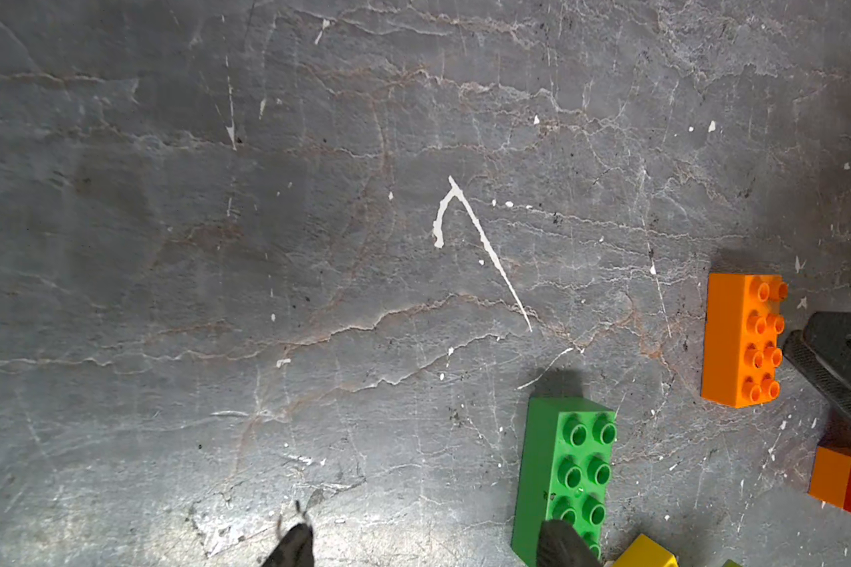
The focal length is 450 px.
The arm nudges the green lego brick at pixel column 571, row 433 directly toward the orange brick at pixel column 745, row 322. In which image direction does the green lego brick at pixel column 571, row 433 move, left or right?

right

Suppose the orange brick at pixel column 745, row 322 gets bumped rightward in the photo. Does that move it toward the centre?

no

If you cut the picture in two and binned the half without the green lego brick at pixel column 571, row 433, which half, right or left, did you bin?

left

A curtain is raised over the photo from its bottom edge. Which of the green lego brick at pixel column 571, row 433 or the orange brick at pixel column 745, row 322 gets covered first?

the green lego brick

